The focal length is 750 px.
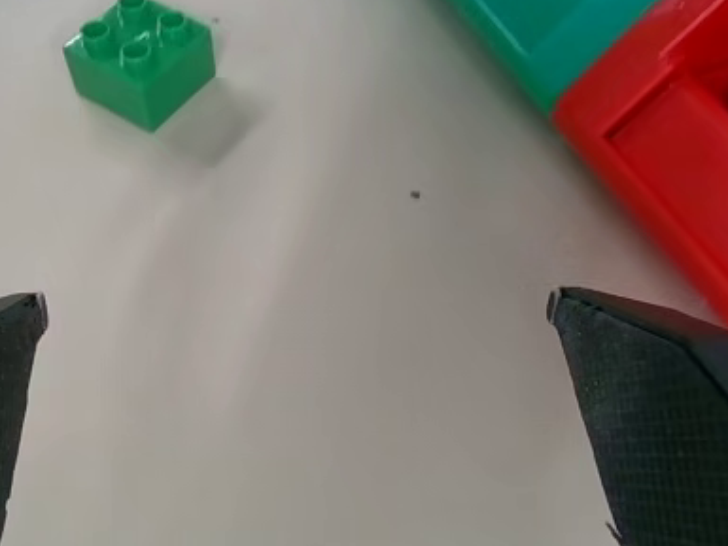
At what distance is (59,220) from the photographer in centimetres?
20.9

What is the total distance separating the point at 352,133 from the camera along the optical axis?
0.23 meters

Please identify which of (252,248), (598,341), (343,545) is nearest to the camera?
(598,341)

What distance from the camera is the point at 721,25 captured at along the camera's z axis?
0.18 meters

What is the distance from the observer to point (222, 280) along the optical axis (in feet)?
0.66

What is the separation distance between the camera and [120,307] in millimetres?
195

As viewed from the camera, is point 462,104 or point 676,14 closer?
point 676,14

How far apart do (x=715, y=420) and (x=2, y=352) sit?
0.245 feet

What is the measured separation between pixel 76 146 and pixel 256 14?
3.19 inches

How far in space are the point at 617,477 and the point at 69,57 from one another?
0.19 metres

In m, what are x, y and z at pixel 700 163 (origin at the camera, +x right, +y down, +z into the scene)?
(0.074, -0.024, 0.175)

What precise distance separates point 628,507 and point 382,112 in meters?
0.17

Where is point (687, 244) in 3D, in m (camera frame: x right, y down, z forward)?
(0.071, -0.006, 0.176)

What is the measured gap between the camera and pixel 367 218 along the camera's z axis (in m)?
0.22

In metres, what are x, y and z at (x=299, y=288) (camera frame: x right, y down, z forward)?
(-0.018, 0.004, 0.202)

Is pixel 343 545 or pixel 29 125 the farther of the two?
pixel 29 125

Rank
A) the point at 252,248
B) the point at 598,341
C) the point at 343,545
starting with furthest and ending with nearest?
the point at 252,248 → the point at 343,545 → the point at 598,341

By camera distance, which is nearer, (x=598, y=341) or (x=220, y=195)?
(x=598, y=341)

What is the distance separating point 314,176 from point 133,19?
0.238ft

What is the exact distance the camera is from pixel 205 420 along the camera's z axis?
0.18m

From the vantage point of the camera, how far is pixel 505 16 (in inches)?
8.31

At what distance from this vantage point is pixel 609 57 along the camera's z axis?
0.606 feet

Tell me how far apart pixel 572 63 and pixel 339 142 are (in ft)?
0.23
